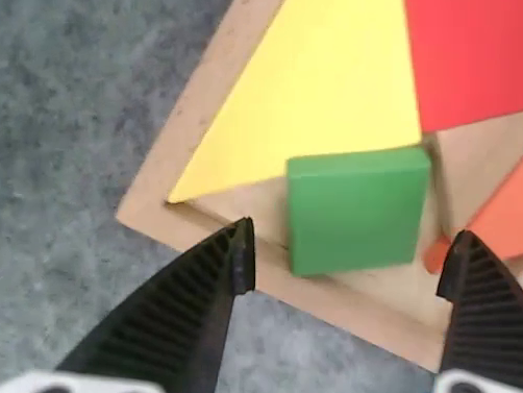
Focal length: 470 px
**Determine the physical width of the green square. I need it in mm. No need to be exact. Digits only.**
36

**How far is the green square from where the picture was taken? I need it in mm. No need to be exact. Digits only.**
122

